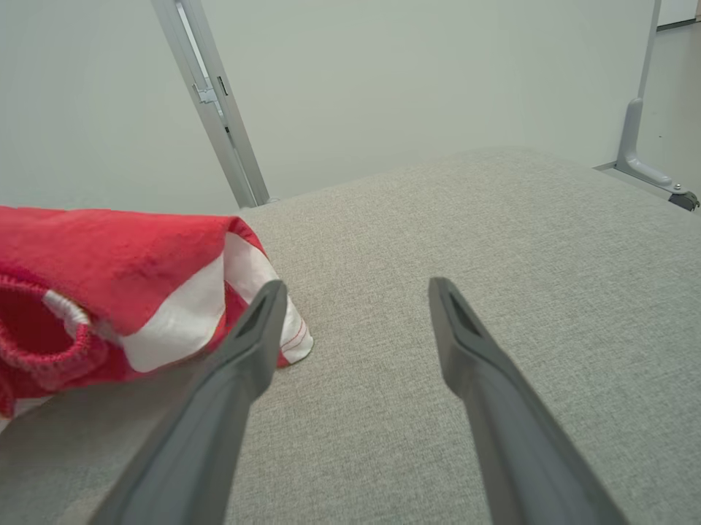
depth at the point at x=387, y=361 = 21.7 cm
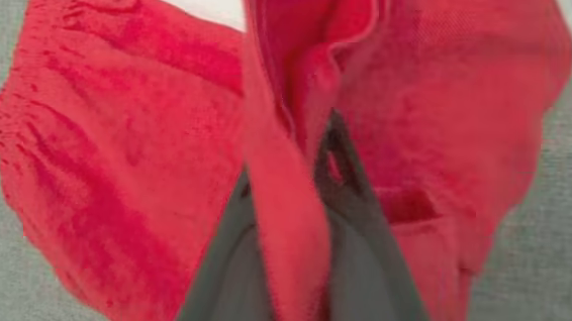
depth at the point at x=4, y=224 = 24.4 cm
